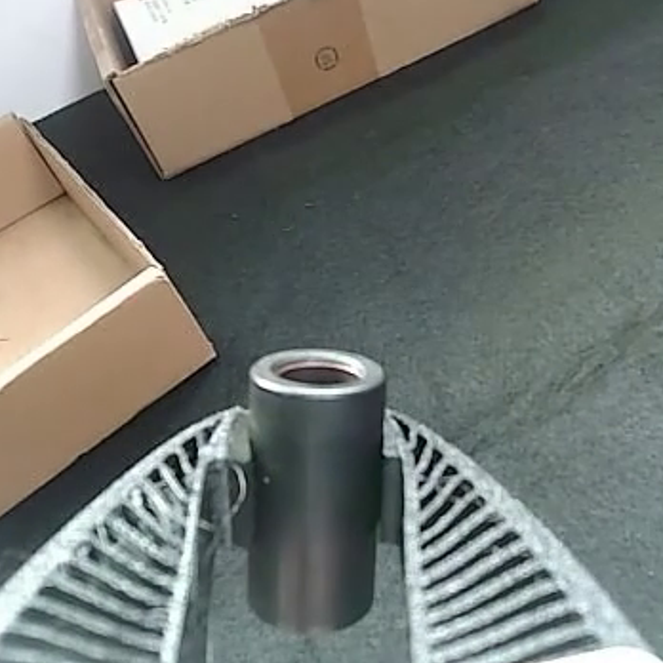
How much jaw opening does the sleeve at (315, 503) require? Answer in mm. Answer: 19
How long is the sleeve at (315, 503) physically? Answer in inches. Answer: 1.6
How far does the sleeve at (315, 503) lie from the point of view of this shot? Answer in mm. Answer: 120
